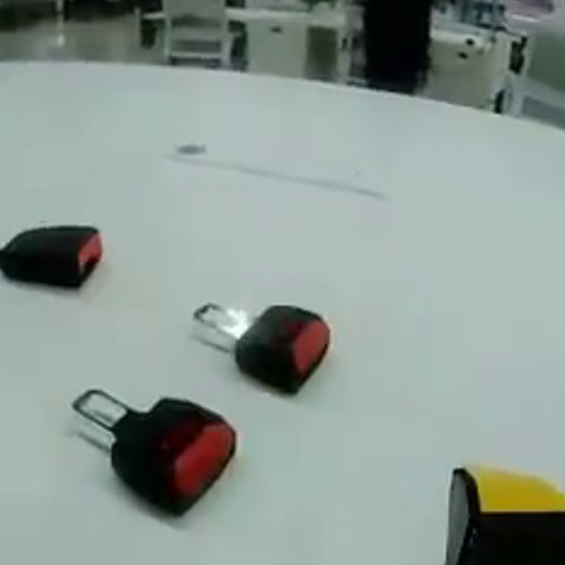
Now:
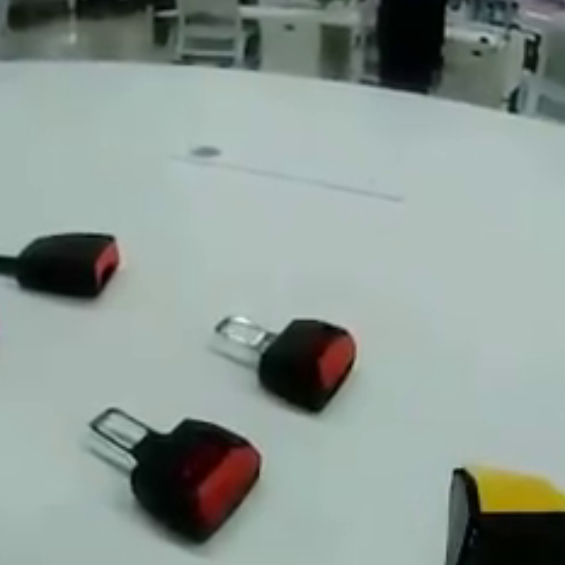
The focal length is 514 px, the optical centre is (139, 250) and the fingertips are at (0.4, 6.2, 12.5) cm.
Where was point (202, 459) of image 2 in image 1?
[179, 435]
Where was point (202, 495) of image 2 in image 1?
[179, 469]
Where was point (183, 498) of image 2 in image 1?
[160, 471]
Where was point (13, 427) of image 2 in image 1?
out of view
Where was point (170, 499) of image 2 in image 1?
[148, 472]
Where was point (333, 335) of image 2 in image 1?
[307, 320]
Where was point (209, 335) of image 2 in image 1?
[189, 322]
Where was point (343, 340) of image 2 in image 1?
[316, 325]
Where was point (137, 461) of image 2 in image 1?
[116, 438]
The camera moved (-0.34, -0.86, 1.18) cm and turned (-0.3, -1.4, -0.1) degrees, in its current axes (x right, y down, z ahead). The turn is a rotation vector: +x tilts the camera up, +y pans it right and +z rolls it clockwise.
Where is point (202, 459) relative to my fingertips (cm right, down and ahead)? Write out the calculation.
In image 1: (179, 435)
Lens distortion: too large to triangulate
Depth ~ 21.8 cm
Right of the camera ~ 2.8 cm
Down from the camera ~ 9.5 cm
Offset = (right, down, depth) - fingertips = (2.8, 9.5, 21.8) - (0.4, 6.2, 12.5) = (2.4, 3.3, 9.3) cm
Between the fingers? no
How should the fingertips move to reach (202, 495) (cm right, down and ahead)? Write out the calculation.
In image 1: (179, 469)
Lens distortion: too large to triangulate
Depth ~ 20.4 cm
Right of the camera ~ 2.7 cm
Down from the camera ~ 10.7 cm
Offset = (right, down, depth) - fingertips = (2.7, 10.7, 20.4) - (0.4, 6.2, 12.5) = (2.3, 4.5, 7.9) cm
Between the fingers? no
